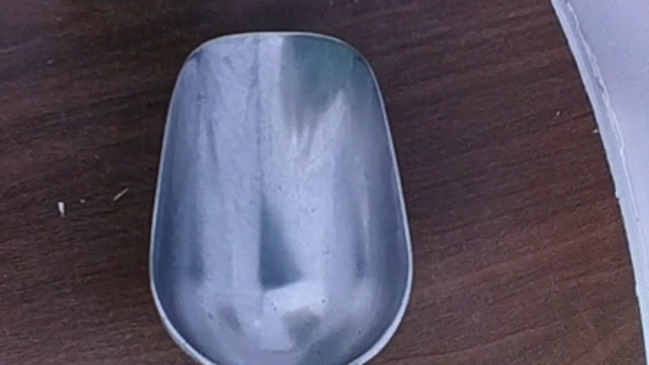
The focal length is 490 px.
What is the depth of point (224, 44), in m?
0.14
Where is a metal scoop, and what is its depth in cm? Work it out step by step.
Location: (280, 238)
Edges: (152, 266), (411, 266)
Span in pixels = 411 - 152 = 259 px
Real span ≈ 5.8 cm
Depth = focal length · real span / span in pixels = 490 · 5.8 / 259 = 11.0 cm
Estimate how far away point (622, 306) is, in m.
0.20
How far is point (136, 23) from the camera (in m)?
0.19
